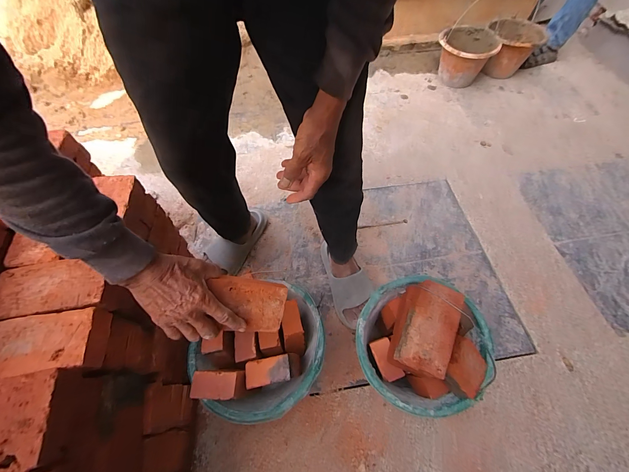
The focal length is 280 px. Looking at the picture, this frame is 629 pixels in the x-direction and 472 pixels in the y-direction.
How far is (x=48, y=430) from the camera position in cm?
28.4

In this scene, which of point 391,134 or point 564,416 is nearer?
point 564,416

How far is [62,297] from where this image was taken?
392mm

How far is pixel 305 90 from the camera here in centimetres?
41.1

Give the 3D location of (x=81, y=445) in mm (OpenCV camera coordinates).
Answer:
(-273, 245, 327)

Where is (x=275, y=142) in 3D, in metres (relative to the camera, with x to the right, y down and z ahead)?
(-0.155, -0.368, 1.105)

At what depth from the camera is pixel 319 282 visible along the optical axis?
818 mm

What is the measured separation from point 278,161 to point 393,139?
0.462 m

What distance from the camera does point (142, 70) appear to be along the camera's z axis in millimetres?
353

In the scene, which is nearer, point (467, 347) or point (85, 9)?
point (467, 347)

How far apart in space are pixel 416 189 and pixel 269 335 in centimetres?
71.1

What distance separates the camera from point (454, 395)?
1.764 ft

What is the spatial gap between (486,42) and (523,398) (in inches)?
52.51

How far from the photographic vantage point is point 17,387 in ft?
0.977

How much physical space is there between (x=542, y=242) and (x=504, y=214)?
0.443 feet

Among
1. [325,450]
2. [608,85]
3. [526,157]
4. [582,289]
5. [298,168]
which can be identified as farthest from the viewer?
[608,85]

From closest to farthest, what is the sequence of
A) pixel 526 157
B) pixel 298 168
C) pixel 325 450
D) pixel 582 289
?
1. pixel 298 168
2. pixel 325 450
3. pixel 582 289
4. pixel 526 157

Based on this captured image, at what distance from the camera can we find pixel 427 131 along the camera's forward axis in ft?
3.790

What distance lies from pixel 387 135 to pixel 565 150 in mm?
655

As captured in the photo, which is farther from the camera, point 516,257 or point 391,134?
point 391,134

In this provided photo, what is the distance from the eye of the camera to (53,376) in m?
0.305

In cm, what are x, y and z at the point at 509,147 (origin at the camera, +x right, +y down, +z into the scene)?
(75.1, -33.9, 107.3)

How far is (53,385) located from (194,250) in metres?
0.591
